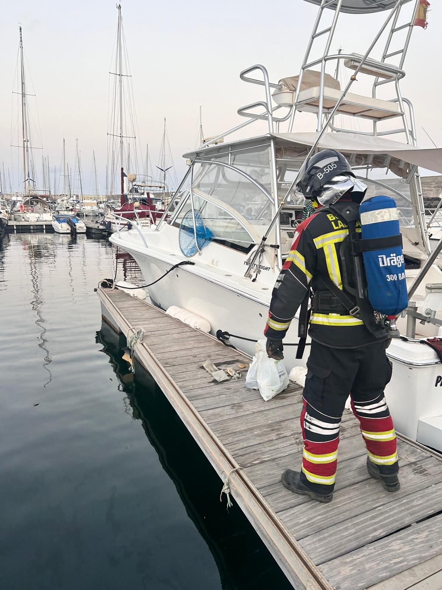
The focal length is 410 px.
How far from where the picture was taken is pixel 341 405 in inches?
83.0

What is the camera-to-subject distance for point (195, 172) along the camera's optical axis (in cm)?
602

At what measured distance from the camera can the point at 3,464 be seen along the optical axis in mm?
3492

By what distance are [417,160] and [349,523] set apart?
2733 mm

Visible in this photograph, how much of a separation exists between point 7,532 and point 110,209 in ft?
100

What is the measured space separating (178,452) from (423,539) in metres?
2.30

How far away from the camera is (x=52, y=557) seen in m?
2.57

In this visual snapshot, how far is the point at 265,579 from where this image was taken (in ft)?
8.21

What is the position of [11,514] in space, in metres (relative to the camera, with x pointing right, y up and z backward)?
(-1.49, -1.56, -2.91)

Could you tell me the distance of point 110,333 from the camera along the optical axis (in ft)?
23.4

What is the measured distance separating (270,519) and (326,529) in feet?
0.92

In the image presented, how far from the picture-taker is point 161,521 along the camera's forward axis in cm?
291

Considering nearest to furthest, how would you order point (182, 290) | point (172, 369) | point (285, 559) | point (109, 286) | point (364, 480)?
point (285, 559), point (364, 480), point (172, 369), point (182, 290), point (109, 286)

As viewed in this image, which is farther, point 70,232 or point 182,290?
point 70,232

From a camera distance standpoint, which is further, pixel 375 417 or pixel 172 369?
pixel 172 369

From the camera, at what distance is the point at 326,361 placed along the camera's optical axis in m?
2.07

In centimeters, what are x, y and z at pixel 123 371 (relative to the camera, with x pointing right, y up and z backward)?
(-133, -106, -562)

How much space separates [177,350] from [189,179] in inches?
111

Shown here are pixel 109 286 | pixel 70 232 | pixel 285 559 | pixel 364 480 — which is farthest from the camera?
pixel 70 232

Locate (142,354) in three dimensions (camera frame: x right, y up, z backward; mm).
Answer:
(-881, -666, -4605)

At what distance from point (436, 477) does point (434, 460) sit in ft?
0.65

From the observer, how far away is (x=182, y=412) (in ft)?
10.8
